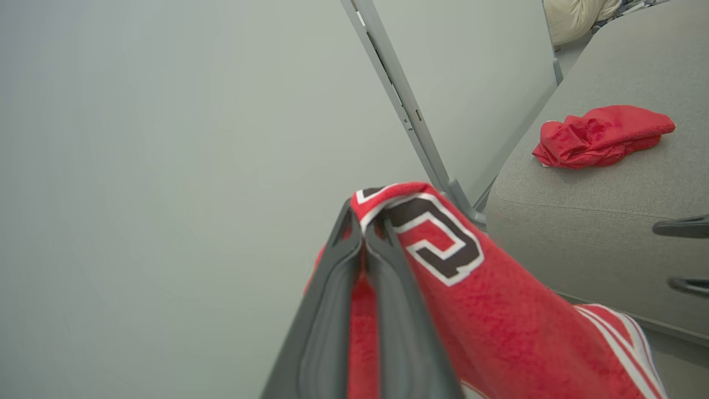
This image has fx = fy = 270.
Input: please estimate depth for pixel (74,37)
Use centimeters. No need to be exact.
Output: Approximately 34 cm
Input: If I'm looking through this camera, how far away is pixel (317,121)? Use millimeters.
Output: Approximately 605 mm
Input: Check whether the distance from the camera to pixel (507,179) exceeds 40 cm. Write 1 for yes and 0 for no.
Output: 1
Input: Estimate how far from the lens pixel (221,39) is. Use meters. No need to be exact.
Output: Approximately 0.45 m
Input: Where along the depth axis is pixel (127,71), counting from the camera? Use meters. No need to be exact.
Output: Approximately 0.38 m
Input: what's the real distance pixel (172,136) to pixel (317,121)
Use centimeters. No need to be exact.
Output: Approximately 29 cm
